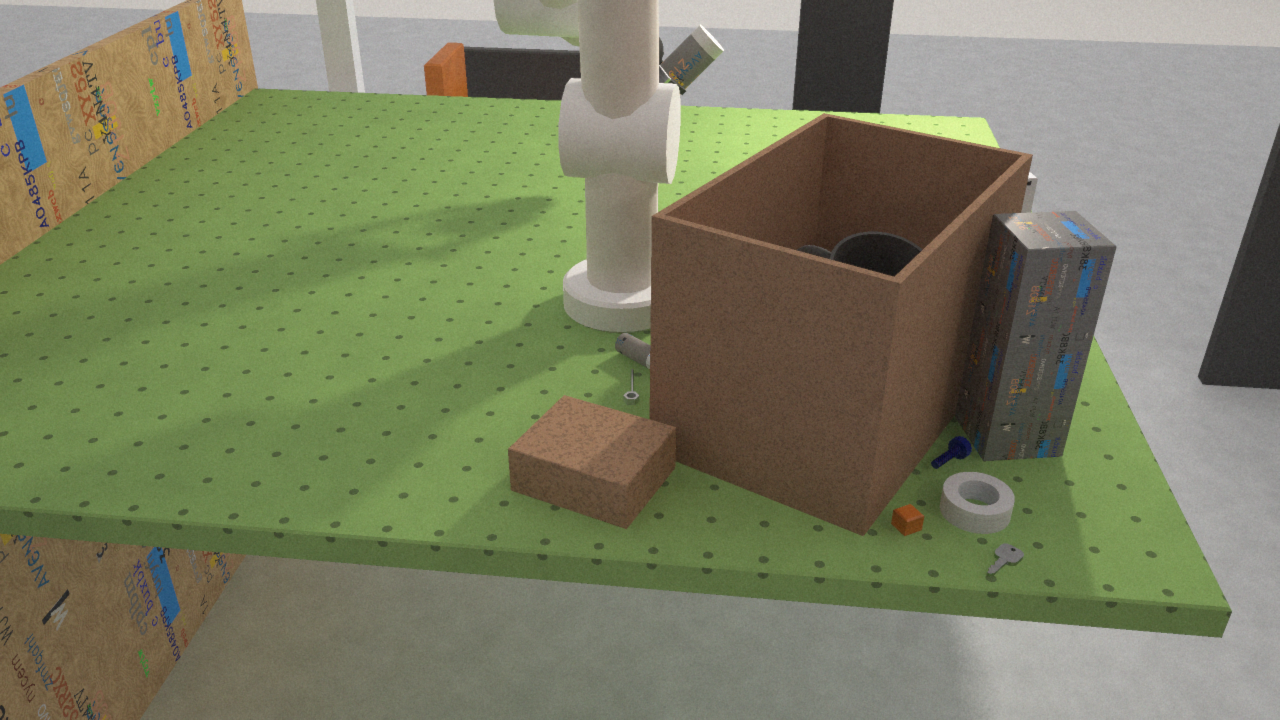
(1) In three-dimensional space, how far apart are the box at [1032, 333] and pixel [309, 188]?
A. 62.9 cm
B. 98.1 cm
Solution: B.
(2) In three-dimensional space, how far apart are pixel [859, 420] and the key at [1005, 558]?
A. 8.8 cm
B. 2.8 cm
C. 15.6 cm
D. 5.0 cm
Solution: C.
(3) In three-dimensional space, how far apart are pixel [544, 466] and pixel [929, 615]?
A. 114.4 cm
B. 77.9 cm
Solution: A.
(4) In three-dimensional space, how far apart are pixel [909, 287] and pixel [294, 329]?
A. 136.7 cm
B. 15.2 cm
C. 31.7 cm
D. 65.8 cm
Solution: D.
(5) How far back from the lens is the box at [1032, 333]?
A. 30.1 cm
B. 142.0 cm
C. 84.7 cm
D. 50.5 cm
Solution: C.
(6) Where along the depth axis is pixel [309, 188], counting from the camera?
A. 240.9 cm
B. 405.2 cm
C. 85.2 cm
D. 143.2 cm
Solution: D.
